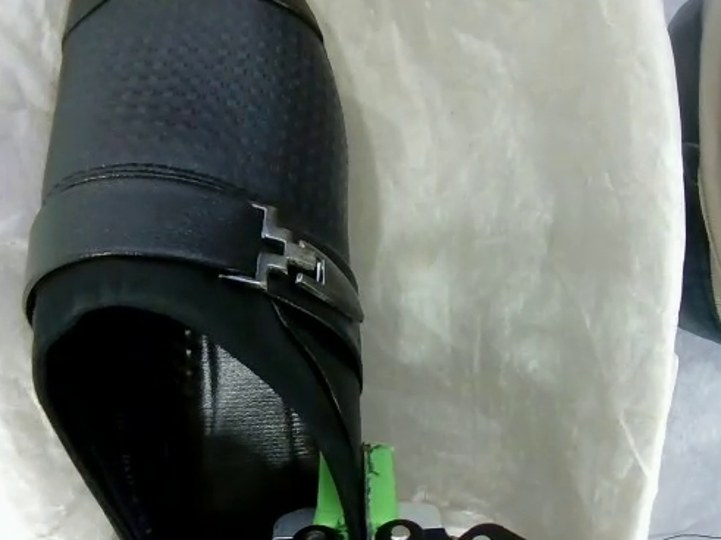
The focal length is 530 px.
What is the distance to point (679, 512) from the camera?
1200 millimetres

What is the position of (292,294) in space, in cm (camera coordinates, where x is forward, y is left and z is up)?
(10.7, 1.4, -0.5)

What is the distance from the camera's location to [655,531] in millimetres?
1211

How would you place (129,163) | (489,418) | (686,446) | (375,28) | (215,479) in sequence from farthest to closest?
(686,446) > (489,418) > (375,28) > (215,479) > (129,163)

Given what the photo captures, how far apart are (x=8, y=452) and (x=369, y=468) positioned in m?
0.12

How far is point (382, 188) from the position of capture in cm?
24.1

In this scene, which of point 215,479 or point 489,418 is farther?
point 489,418

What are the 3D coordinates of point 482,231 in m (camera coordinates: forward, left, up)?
(0.240, -0.056, 0.018)

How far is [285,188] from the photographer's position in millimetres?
120

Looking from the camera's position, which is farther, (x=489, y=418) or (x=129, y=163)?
(x=489, y=418)

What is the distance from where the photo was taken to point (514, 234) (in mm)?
240

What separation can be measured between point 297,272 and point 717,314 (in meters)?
0.37

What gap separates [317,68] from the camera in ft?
0.47

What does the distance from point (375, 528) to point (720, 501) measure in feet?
5.30

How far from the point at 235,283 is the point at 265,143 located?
3.8 centimetres

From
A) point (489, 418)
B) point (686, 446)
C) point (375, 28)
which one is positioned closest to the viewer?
point (375, 28)

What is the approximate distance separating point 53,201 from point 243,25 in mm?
65

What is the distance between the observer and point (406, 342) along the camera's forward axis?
250 millimetres

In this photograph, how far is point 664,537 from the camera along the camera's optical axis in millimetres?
1212

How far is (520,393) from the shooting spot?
24.9 cm

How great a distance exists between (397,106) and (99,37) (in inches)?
5.66

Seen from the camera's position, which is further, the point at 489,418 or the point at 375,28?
the point at 489,418

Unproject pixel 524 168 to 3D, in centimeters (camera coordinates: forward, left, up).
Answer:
(23.5, -7.5, 4.7)
